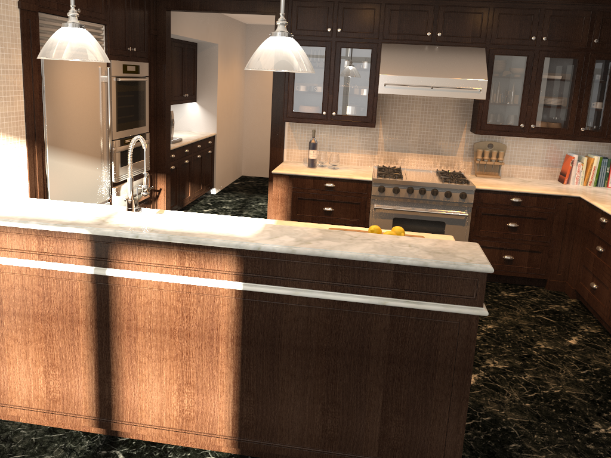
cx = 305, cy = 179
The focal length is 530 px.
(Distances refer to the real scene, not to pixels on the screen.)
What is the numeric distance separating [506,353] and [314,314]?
6.54 feet

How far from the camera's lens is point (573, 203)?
15.2 feet

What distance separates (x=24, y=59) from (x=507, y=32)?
3917mm

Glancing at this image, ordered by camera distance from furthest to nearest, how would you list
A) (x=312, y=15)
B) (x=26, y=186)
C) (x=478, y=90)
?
1. (x=312, y=15)
2. (x=478, y=90)
3. (x=26, y=186)

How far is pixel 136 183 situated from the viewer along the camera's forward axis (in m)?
5.25

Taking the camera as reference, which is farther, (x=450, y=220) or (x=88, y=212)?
(x=450, y=220)

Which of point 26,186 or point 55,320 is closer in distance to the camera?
point 55,320

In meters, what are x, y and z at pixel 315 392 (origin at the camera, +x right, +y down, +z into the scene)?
(0.05, 0.94, 2.33)

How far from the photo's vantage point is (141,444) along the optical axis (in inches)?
101

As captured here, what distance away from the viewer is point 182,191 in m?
6.57

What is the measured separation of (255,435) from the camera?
2.41 m

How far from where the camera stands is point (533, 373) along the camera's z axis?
11.1ft

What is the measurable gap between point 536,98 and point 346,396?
3.57 m

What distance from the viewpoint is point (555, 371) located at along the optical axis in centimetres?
342

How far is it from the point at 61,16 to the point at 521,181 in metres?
4.22

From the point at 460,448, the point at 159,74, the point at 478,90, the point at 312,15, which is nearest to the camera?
the point at 460,448

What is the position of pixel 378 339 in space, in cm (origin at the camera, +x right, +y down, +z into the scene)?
(31, 68, 224)

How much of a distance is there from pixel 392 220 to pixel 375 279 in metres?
2.72

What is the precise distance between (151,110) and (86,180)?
136cm

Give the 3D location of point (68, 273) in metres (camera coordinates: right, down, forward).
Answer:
(-1.07, 0.43, 2.38)

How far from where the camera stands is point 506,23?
15.5ft

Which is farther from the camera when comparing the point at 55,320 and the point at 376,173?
the point at 376,173

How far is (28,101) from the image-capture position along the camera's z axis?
3.55 m
